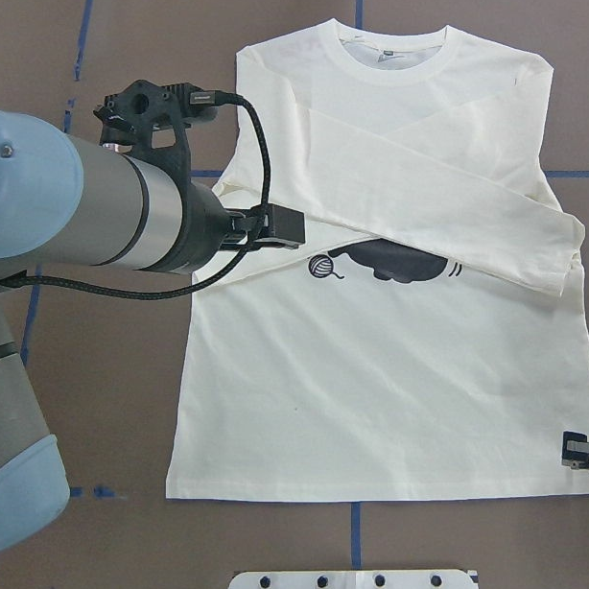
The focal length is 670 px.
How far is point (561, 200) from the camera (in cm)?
88.3
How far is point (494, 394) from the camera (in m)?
0.795
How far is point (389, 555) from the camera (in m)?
0.735
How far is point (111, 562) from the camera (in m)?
0.729
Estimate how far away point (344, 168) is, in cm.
89.4
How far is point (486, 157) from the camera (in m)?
0.893
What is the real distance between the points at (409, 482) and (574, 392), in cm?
22.0
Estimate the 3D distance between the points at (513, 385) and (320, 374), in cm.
23.0
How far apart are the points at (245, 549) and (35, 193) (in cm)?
53.4
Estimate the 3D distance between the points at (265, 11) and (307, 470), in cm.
64.9
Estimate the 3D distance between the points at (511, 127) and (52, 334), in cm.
65.1
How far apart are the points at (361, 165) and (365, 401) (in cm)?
31.2
